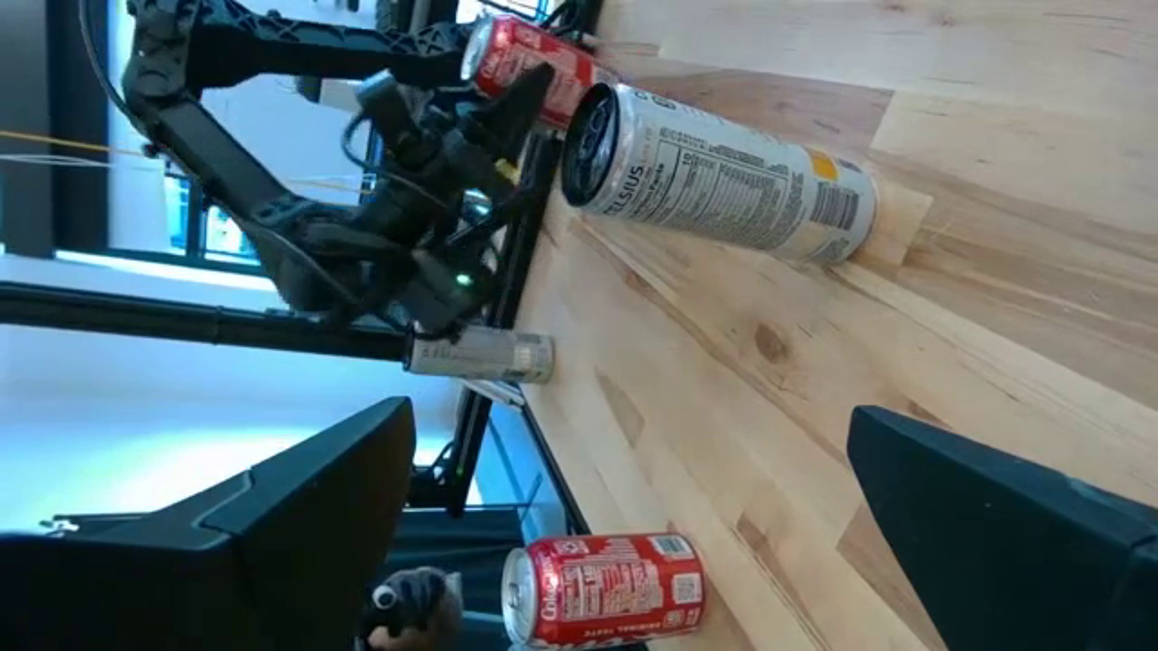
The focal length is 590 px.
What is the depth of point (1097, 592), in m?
0.063
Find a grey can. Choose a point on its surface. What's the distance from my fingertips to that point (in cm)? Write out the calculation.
Where the fingertips would meet: pixel (644, 426), depth ≈ 10.9 cm
Grey can: pixel (673, 169), depth ≈ 25.0 cm
Forward = object depth - fingertip depth = 25.0 - 10.9 = 14.1 cm
Right of the fingertips ≈ 2.6 cm
Down from the fingertips ≈ -8.6 cm
Straight-line distance = sqrt(forward^2 + right^2 + down^2) = sqrt(14.1^2 + 2.6^2 + (-8.6)^2) = 16.7 cm
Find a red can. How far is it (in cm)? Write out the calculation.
Position in the image: (601, 590)
Edge pixels: (503, 594), (702, 589)
Apparent size = sqrt((702 - 503)^2 + (594 - 589)^2) = 199 px
Physical size ≈ 12.8 cm
Depth = focal length * physical size / apparent size = 590 * 12.8 / 199 = 37.9 cm
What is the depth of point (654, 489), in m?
0.458
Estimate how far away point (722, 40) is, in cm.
44.2
